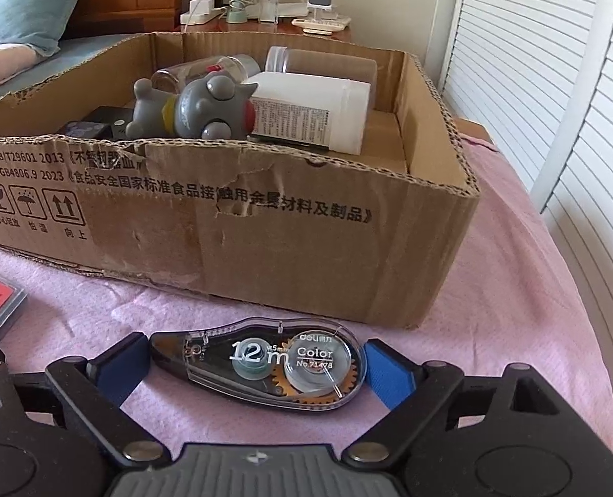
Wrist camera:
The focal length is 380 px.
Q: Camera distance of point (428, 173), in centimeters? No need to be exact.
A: approximately 18 cm
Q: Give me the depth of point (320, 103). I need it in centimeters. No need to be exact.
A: approximately 22 cm
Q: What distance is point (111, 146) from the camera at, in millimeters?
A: approximately 121 mm
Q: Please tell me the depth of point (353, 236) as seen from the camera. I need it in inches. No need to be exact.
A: approximately 5 in
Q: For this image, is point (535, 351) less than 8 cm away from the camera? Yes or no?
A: no
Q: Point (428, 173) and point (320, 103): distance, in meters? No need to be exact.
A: approximately 0.08 m
